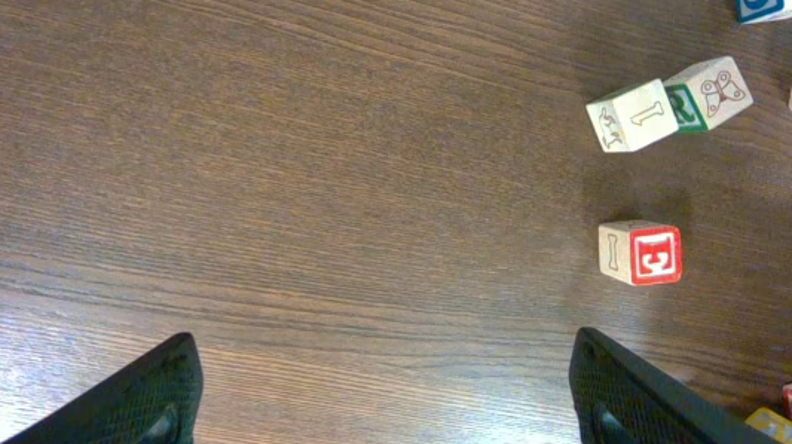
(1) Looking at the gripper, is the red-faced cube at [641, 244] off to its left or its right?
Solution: Right
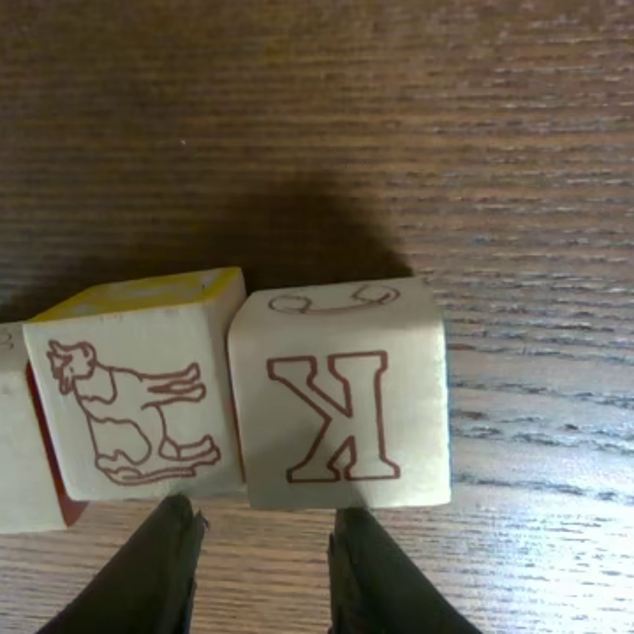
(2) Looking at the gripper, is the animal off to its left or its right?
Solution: Left
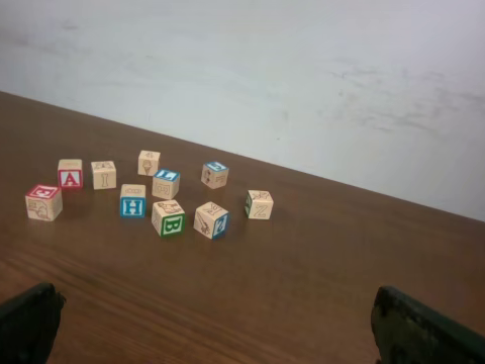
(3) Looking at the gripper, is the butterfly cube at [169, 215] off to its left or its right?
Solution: Left
